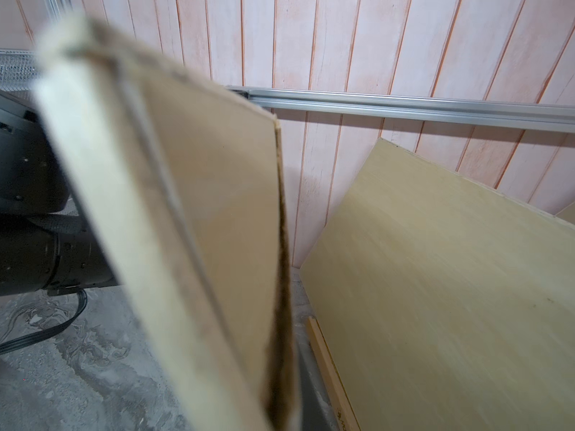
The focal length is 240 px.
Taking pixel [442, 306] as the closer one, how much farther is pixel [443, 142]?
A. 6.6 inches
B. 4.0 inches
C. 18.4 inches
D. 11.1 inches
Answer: A
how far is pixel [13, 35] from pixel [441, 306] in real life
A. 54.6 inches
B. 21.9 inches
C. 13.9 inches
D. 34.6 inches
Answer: D
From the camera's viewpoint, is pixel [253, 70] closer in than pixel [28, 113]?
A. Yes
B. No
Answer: B
